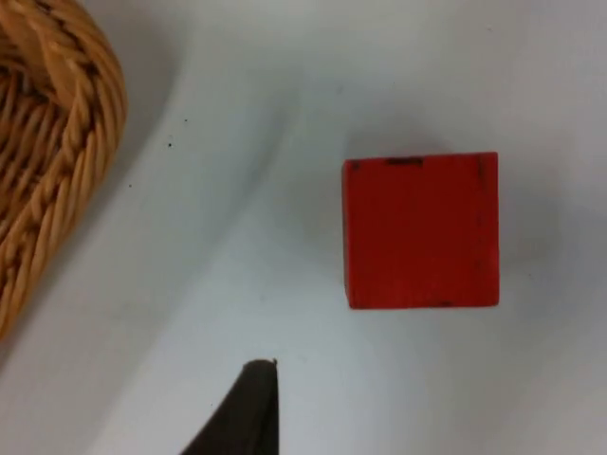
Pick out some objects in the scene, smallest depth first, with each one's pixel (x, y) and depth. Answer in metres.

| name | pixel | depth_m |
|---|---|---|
| red cube | [420, 232] | 0.190 |
| brown wicker basket | [63, 96] | 0.215 |

